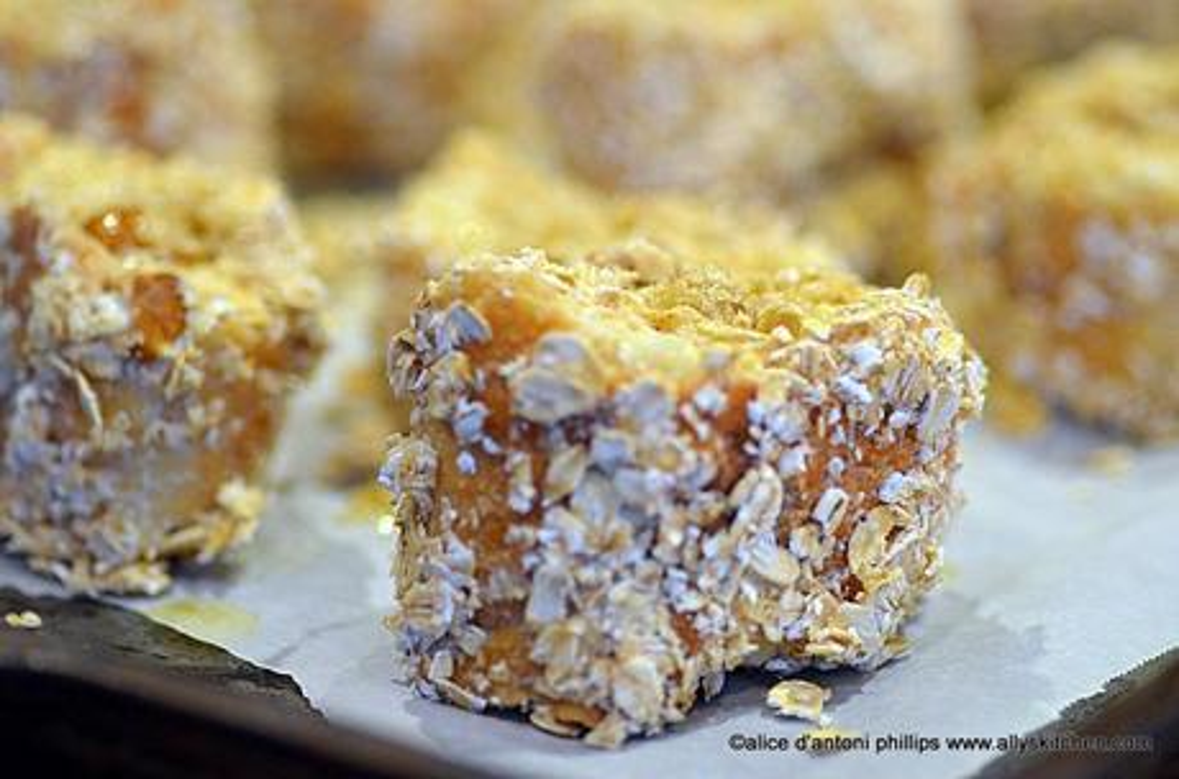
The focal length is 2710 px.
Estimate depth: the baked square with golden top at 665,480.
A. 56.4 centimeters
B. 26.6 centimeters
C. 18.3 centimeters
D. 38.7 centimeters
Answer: B
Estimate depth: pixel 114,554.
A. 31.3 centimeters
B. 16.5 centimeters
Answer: A
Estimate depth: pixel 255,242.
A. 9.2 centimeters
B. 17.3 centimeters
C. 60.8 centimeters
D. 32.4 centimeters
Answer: D
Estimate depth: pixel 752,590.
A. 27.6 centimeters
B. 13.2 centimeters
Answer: A
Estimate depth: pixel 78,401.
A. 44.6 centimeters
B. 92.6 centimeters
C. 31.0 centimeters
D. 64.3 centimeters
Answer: C
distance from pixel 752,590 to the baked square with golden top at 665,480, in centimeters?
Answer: 1.8 centimeters
